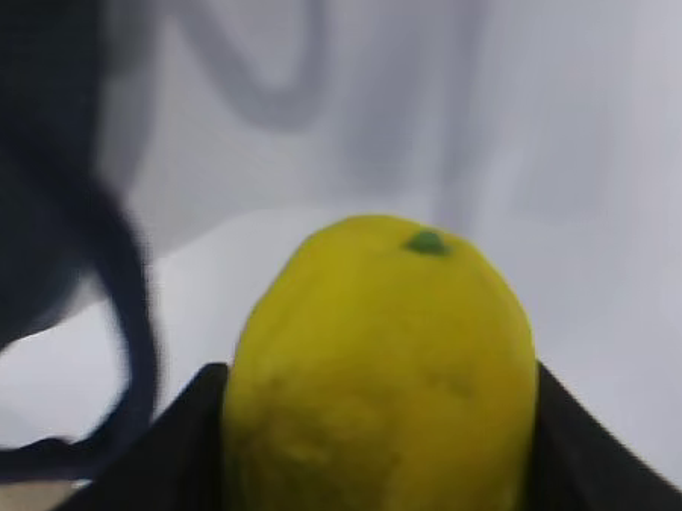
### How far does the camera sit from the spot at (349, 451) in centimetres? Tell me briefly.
From the viewpoint of this photo, the spot at (349, 451) is 9.4cm away.

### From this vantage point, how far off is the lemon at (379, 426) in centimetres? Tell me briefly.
The lemon at (379, 426) has a depth from the camera of 9.2cm.

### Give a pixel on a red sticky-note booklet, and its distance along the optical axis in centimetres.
The camera can't see the red sticky-note booklet from here.

